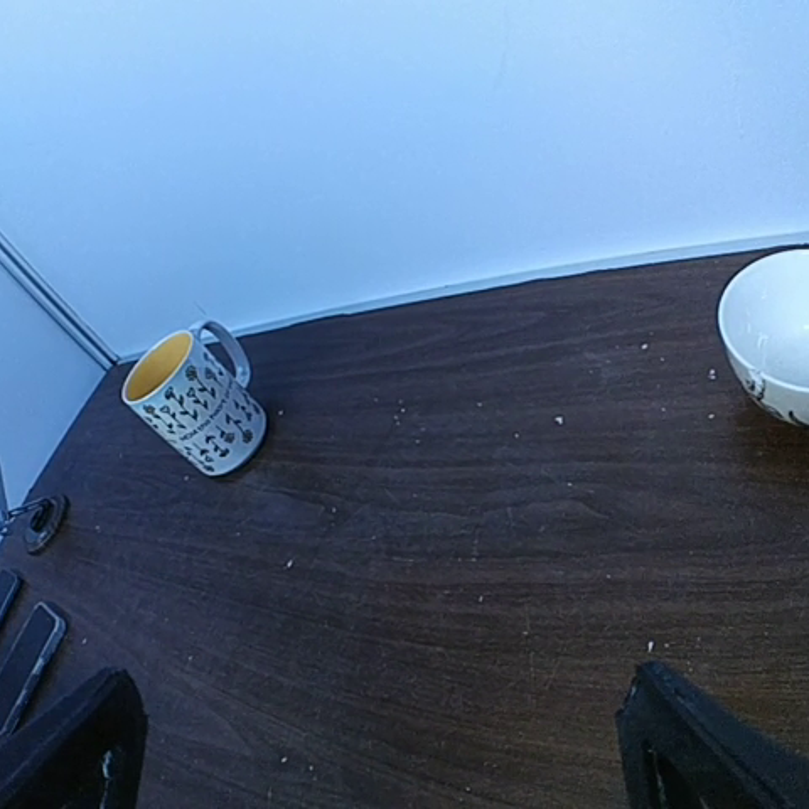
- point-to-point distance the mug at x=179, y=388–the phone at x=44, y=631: 31.3cm
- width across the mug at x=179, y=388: 13.8cm
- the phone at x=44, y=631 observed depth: 49.9cm
